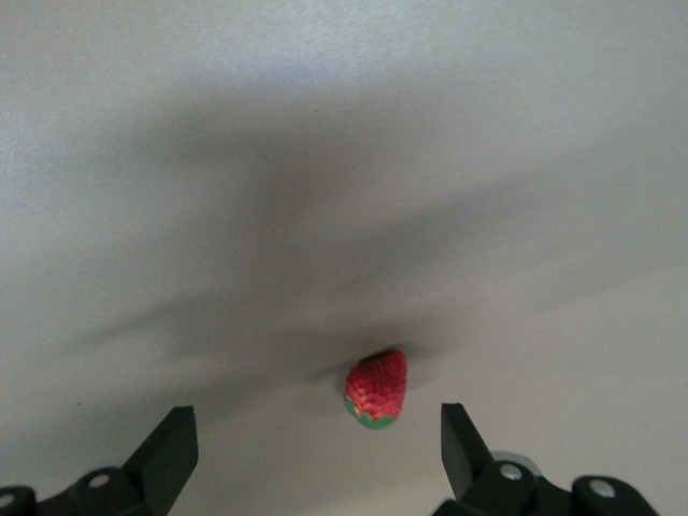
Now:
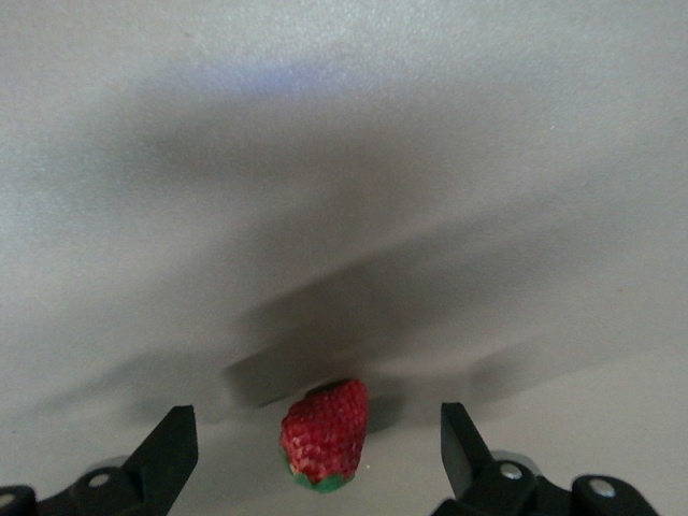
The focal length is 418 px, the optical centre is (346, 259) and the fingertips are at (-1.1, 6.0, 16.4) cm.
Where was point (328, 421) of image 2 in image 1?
[383, 378]
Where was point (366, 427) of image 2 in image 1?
[408, 382]
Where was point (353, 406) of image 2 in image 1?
[399, 368]
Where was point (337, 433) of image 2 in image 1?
[390, 386]
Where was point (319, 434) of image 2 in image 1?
[378, 386]
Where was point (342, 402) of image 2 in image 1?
[391, 365]
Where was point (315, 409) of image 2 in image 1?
[373, 370]
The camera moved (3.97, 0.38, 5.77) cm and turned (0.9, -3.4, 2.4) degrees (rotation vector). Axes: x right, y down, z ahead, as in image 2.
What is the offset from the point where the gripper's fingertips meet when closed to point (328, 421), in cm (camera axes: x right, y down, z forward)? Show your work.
Same point in image 1: (383, 378)
Lens distortion: small
With the camera's turn undone = (383, 378) rotated by (-0.9, 3.4, -2.4) degrees = (414, 384)
Disparity in x = 414 - 328 = 86 px
Pixels from centre = 414 - 346 = 68 px
Depth = (focal length * move right - pixels from centre * move ahead) / disparity = (418 * 3.97 - 68 * 5.77) / 86 = (1659.46 - 392.36) / 86 = 1267.1 / 86 = 14.7 cm
Right of the camera = (x - centre x) * depth / focal length = (328 - 346) * 14.7 / 418 = -0.6 cm
Down from the camera = (y - centre y) * depth / focal length = (421 - 259) * 14.7 / 418 = 5.7 cm
From the fingertips = (right, down, depth) - fingertips = (-0.6, 5.7, 14.7) - (-1.1, 6.0, 16.4) = (0.5, -0.3, -1.7) cm
Between the fingers? yes
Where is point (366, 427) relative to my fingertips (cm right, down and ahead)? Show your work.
Same point in image 1: (408, 382)
Lens distortion: small
With the camera's turn undone = (408, 382) rotated by (-0.9, 3.4, -2.4) degrees = (439, 387)
Disparity in x = 439 - 366 = 73 px
Pixels from centre = 439 - 346 = 93 px
Depth = (focal length * move right - pixels from centre * move ahead) / disparity = (418 * 3.97 - 93 * 5.77) / 73 = (1659.46 - 536.61) / 73 = 1122.85 / 73 = 15.4 cm
Right of the camera = (x - centre x) * depth / focal length = (366 - 346) * 15.4 / 418 = 0.7 cm
Down from the camera = (y - centre y) * depth / focal length = (427 - 259) * 15.4 / 418 = 6.2 cm
From the fingertips = (right, down, depth) - fingertips = (0.7, 6.2, 15.4) - (-1.1, 6.0, 16.4) = (1.8, 0.2, -1.0) cm
Between the fingers? yes
